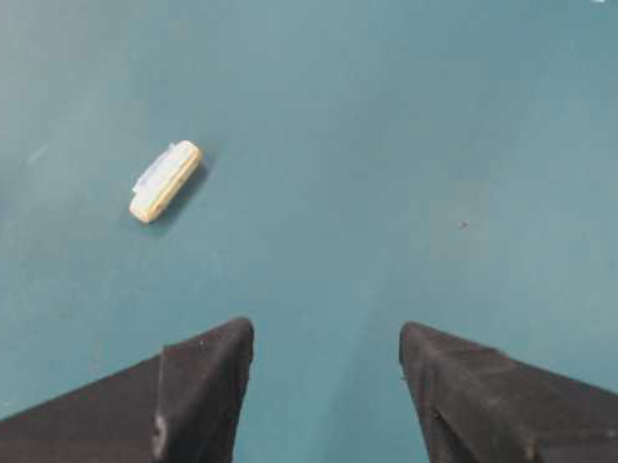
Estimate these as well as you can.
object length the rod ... 25 millimetres
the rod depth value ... 208 millimetres
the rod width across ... 10 millimetres
